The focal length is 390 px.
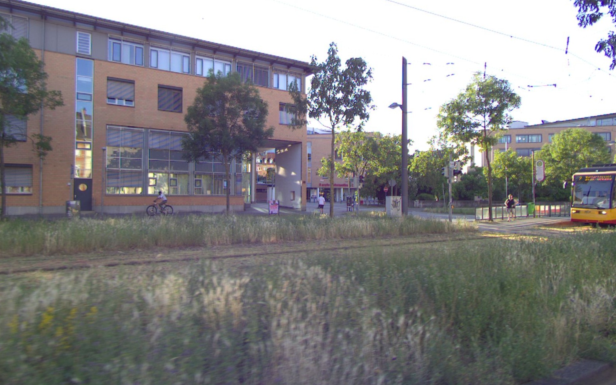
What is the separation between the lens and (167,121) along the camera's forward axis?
31.1 meters

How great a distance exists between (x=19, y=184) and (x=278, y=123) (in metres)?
21.2

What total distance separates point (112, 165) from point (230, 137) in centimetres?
1086

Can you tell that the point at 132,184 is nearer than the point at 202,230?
No

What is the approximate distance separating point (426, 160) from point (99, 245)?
36964 millimetres

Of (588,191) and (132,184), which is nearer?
(588,191)

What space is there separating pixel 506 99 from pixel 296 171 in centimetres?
2058

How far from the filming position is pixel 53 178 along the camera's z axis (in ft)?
87.4

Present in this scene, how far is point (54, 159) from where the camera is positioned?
26675mm

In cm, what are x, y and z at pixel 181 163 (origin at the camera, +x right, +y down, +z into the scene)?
(-1055, -236, 3191)

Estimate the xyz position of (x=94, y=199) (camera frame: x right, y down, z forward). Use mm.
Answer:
(-15913, 462, 28112)

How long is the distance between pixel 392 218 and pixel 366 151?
1489 cm

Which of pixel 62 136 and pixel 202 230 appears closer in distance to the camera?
pixel 202 230

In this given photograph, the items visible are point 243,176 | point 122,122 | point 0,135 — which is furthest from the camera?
point 243,176

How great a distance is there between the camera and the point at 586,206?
21.8m

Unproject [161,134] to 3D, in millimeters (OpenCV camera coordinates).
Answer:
(-11920, -4512, 30862)

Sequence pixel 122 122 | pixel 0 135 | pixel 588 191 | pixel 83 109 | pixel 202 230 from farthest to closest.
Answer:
1. pixel 83 109
2. pixel 122 122
3. pixel 588 191
4. pixel 0 135
5. pixel 202 230

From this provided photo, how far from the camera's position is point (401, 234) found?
608 inches

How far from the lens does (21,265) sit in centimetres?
784

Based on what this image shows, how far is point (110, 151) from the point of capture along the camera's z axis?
28879mm

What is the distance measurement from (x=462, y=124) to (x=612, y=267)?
18602 mm

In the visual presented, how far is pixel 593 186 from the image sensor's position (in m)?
22.0

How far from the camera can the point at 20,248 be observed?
29.8 ft
